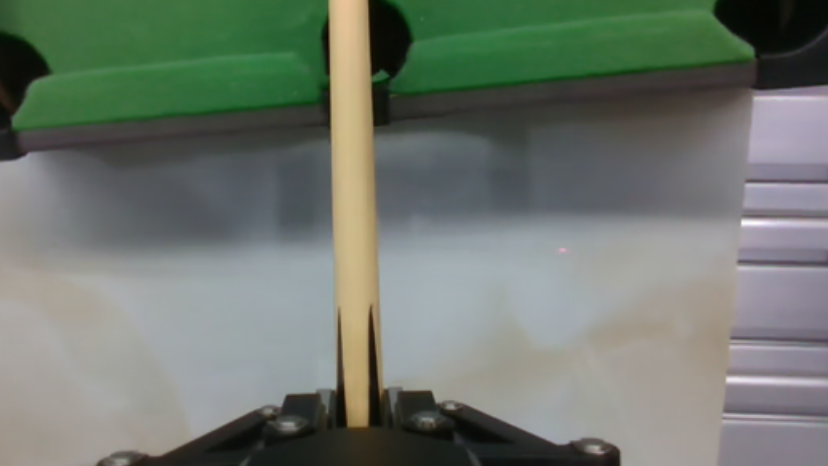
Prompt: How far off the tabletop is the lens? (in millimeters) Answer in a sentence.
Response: The camera is at 337 mm.

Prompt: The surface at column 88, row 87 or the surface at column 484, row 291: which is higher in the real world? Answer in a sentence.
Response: It's the surface at column 88, row 87.

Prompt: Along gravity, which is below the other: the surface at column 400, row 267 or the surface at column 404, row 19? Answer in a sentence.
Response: The surface at column 400, row 267 is lower.

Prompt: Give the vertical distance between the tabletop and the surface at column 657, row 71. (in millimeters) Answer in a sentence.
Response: It's 73 mm up.

